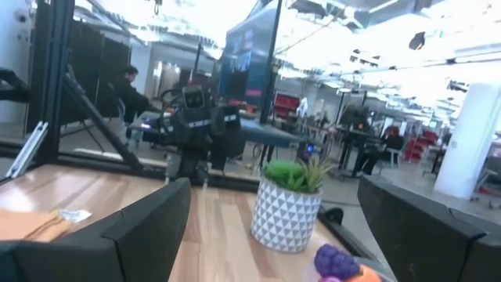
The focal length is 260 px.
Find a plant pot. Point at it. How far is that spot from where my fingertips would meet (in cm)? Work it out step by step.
Where the fingertips would meet: pixel (276, 186), depth ≈ 10.9 cm
Plant pot: pixel (286, 208), depth ≈ 47.8 cm
Ahead = object depth - fingertip depth = 47.8 - 10.9 = 36.9 cm
Right of the fingertips ≈ 5.4 cm
Down from the fingertips ≈ 10.5 cm
Straight-line distance = √(ahead² + right² + down²) = √(36.9² + 5.4² + 10.5²) = 38.7 cm
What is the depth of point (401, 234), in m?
0.081
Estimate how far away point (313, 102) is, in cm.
525.9
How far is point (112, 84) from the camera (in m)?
3.595
